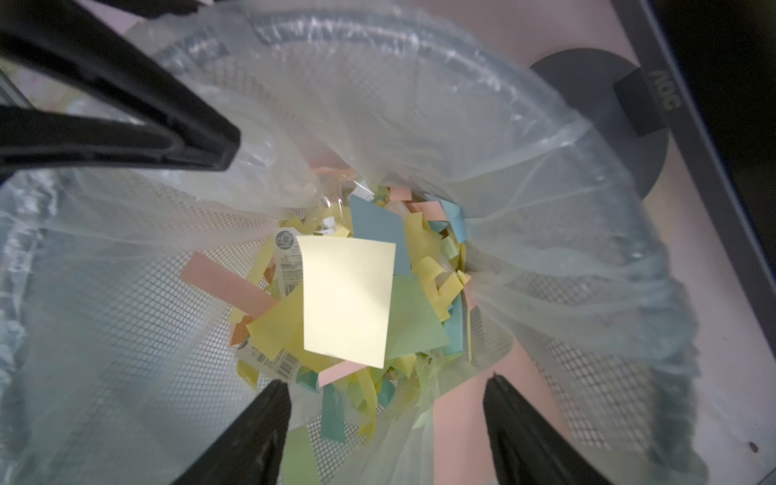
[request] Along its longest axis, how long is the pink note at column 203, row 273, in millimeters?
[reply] approx. 56 millimeters
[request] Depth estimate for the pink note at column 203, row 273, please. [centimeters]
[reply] approx. 16.8 centimeters
